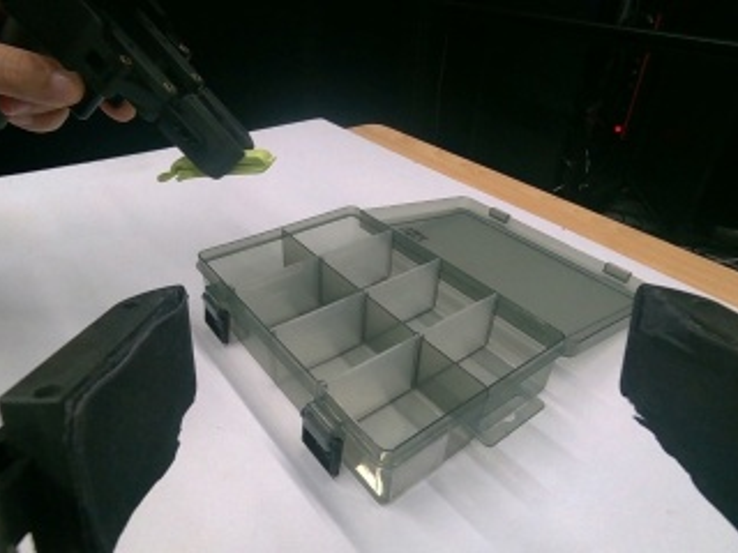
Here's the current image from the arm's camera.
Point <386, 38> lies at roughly 1415 millimetres from the camera.
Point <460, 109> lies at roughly 1642 millimetres from the camera.
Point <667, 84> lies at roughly 1626 millimetres from the camera.
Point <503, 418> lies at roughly 229 millimetres from the camera.
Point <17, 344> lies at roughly 307 millimetres from the camera.
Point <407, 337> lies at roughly 277 millimetres from the camera.
